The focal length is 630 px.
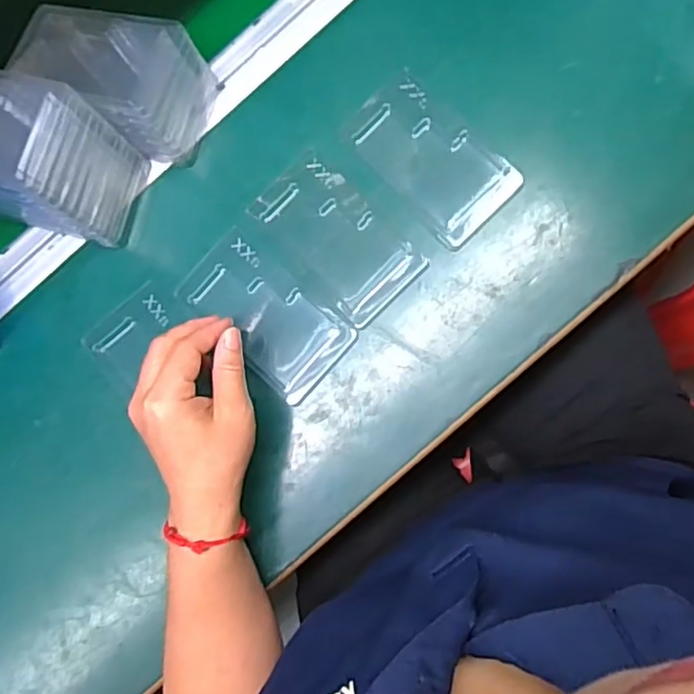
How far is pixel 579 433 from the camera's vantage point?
1.895ft

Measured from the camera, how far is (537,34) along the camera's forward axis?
18.29 inches

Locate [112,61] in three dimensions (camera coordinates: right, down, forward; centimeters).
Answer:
(-17.3, -21.1, 46.7)

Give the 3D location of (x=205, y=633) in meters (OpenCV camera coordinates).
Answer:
(-0.092, 0.186, 0.410)

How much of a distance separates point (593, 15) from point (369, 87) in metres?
0.169

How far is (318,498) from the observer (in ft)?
1.521

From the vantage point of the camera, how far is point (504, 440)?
0.598 metres

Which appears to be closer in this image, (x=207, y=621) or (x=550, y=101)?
(x=207, y=621)

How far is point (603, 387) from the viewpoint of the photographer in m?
0.591

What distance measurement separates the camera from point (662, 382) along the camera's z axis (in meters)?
0.604

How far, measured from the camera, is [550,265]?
0.457m

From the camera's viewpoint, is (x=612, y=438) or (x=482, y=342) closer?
(x=482, y=342)

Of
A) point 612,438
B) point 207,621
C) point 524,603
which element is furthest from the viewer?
point 612,438

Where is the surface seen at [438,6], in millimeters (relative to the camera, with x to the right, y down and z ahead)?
(69, -257, 476)

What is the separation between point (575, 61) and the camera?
1.504 ft

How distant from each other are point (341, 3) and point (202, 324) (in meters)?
0.280

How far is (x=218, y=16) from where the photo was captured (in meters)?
0.500

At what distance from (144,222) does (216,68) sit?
133 mm

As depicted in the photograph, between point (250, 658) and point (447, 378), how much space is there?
233 mm

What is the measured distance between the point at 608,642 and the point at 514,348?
265 millimetres

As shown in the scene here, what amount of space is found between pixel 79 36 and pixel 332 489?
14.77 inches

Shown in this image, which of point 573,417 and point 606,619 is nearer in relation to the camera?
point 606,619

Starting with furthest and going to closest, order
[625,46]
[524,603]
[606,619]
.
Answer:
[625,46]
[524,603]
[606,619]
